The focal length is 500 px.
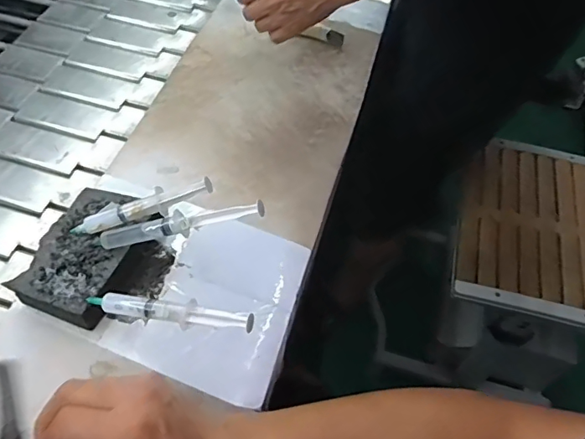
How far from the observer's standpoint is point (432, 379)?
1080 millimetres

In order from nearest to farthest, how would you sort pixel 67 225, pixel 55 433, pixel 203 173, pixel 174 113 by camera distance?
pixel 55 433 → pixel 67 225 → pixel 203 173 → pixel 174 113

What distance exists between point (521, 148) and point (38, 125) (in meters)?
0.868

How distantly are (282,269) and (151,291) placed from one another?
12.9 cm

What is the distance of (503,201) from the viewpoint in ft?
3.046

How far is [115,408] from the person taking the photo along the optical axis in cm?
33.0

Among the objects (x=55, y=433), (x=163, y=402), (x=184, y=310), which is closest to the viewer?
(x=55, y=433)

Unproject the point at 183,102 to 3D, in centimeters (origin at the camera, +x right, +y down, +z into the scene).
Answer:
(-13.9, -15.0, 64.2)

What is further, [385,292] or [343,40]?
[385,292]

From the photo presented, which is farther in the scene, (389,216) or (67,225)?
(389,216)

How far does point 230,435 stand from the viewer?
36.9 cm

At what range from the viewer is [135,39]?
0.801 m

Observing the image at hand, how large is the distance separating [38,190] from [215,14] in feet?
1.225

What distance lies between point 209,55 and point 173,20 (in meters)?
0.187

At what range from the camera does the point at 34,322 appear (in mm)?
456

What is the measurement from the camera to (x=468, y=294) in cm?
81.4

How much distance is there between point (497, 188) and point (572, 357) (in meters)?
0.360

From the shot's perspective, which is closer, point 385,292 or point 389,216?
point 389,216

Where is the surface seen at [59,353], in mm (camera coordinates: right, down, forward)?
(-203, 117, 437)

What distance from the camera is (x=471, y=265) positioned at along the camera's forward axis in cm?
83.6

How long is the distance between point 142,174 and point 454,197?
0.566 meters

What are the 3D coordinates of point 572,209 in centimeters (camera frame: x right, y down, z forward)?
(52.1, -1.9, 93.3)

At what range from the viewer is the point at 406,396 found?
402mm
